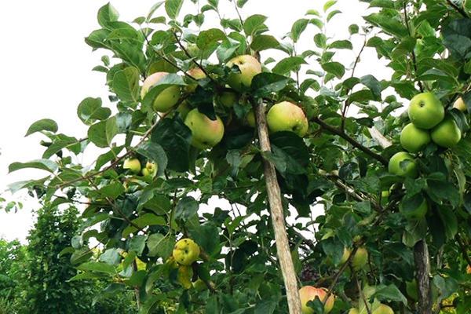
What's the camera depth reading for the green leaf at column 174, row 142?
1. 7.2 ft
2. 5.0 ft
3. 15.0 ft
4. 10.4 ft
2.

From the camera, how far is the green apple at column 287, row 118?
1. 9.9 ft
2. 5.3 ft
2.

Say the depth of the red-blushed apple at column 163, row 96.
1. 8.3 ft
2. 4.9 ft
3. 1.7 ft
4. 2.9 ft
2.

